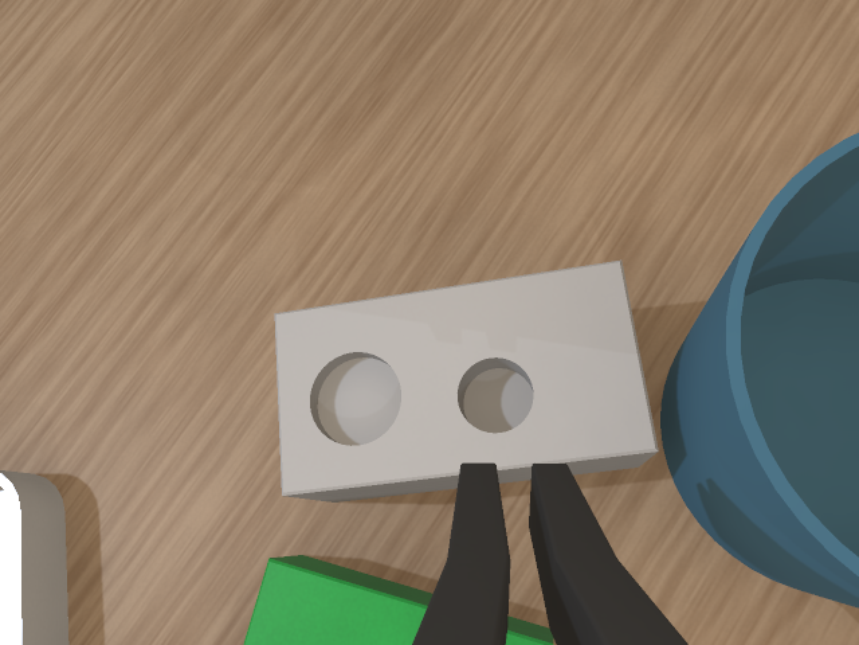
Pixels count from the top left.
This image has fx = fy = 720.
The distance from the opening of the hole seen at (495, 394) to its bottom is 9 millimetres.
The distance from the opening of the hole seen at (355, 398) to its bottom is 4 millimetres.
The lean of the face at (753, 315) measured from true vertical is 90°.
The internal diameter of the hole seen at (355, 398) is 17 millimetres.
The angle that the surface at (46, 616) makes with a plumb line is 0°.
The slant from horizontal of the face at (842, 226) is 89°.
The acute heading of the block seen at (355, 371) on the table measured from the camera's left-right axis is 6°.
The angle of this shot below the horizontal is 71°.
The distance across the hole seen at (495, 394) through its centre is 13 millimetres.
